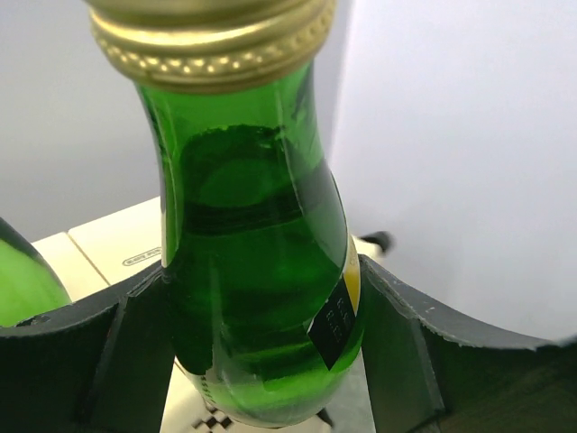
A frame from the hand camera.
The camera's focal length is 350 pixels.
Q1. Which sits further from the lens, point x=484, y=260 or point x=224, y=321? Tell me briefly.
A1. My answer is point x=484, y=260.

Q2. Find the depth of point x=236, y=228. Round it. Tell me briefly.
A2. It's roughly 7 cm from the lens.

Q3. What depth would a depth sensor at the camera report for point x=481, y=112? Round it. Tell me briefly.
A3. That's 57 cm.

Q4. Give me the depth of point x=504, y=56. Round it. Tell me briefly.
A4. The depth is 52 cm.

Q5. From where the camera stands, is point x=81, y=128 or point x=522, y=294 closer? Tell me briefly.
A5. Point x=81, y=128 sits closer.

